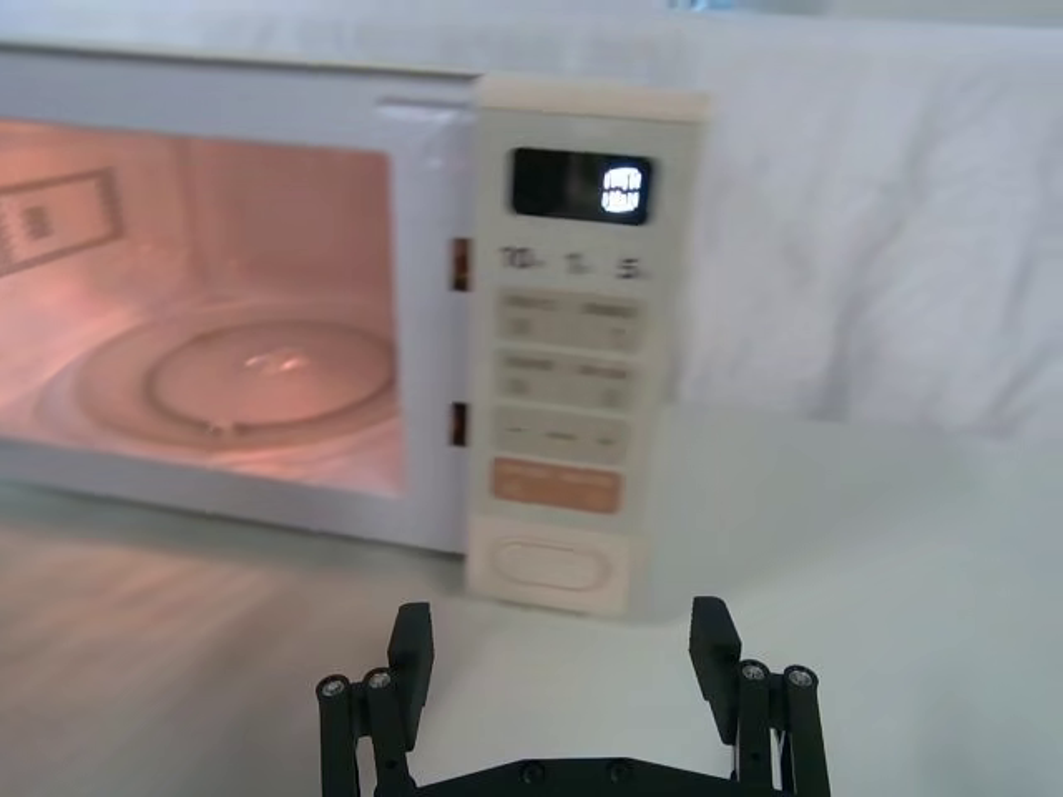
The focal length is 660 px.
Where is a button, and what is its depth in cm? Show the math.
Position in the image: (525, 563)
Endpoints: (491, 558), (608, 573)
Span in pixels = sqrt((608 - 491)^2 + (573 - 558)^2) = 118 px
Real span: about 5.7 cm
Depth = focal length * real span / span in pixels = 660 * 5.7 / 118 = 31.9 cm
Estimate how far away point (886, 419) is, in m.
0.598
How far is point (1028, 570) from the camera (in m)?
0.390
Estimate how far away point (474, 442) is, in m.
0.288
